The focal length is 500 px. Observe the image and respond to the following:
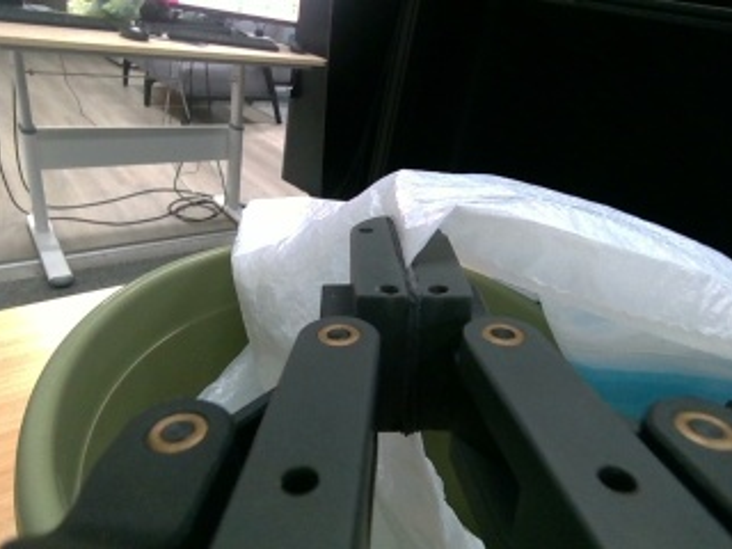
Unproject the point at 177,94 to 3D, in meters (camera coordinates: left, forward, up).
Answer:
(1.260, 3.293, 1.199)

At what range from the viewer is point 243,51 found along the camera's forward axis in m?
1.56

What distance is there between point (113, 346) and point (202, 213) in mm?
2082

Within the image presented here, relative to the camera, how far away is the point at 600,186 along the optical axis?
120.1 centimetres

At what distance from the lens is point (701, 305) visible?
12.9 centimetres

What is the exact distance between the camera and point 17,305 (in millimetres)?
1426

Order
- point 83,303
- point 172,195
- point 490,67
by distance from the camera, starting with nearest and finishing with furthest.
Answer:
point 83,303
point 490,67
point 172,195

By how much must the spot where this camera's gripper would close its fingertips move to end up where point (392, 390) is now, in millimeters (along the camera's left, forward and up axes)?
(-1, -18, -25)

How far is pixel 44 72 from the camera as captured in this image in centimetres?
372.6

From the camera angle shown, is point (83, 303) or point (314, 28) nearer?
point (83, 303)

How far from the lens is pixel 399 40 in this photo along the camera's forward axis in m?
1.51

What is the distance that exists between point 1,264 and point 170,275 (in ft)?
5.68

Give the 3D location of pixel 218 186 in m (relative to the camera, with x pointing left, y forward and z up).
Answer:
(0.712, 2.390, 0.425)

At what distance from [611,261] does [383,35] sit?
1.65 meters

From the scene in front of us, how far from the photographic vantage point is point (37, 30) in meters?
1.29

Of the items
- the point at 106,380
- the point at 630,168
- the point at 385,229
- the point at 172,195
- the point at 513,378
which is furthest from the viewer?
the point at 172,195

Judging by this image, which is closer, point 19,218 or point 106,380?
point 106,380

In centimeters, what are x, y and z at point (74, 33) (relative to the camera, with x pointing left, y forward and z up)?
(79.3, 133.4, 65.7)

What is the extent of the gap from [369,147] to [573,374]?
1762 millimetres

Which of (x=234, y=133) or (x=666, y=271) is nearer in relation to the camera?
(x=666, y=271)

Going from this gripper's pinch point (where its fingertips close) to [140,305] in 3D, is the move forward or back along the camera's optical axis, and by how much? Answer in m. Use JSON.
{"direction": "forward", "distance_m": 0.093}

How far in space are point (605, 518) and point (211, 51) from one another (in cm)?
164.8

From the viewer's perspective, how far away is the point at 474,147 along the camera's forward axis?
1520 millimetres

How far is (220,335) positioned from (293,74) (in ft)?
6.59

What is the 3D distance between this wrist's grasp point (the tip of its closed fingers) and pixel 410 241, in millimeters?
6

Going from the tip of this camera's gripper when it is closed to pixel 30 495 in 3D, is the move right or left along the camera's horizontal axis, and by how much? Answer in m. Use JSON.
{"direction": "left", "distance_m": 0.085}

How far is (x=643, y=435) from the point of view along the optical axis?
61 mm
